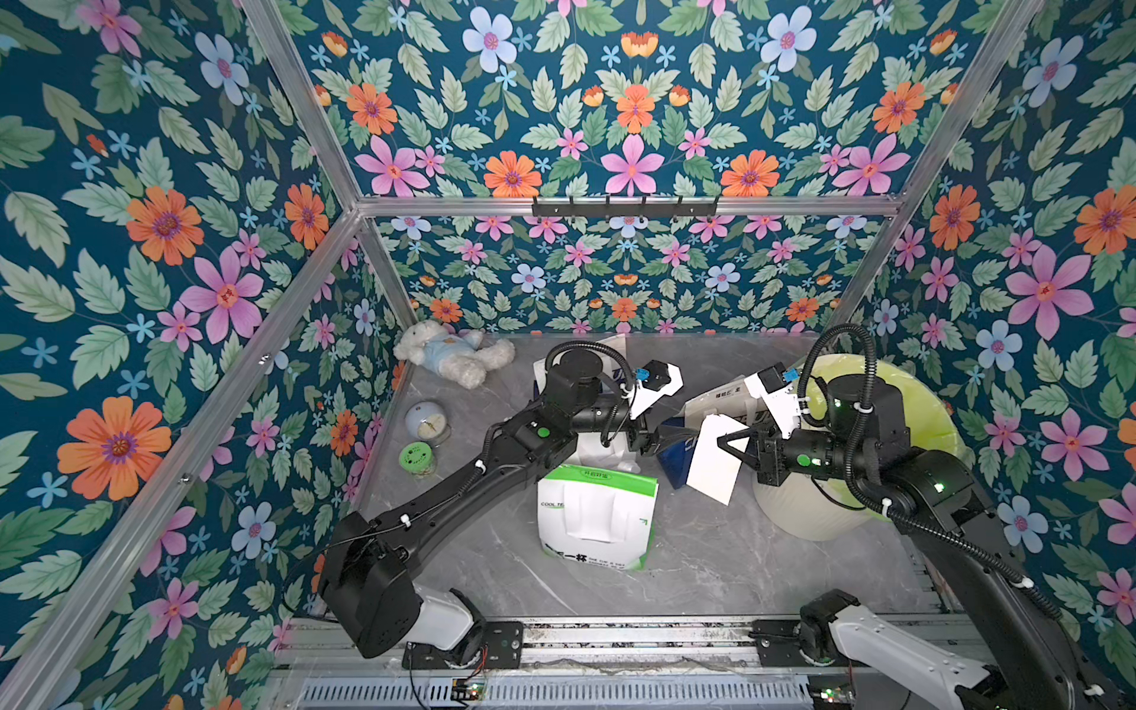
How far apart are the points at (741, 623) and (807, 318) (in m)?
0.822
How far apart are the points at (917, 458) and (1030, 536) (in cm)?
47.2
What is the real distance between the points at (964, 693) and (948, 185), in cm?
86.9
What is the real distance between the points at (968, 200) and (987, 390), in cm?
35.4
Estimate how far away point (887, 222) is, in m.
0.973
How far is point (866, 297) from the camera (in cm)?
111.0
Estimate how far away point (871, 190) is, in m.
0.938
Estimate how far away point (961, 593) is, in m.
0.423
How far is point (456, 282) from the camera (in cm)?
112.9
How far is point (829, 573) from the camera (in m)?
0.833
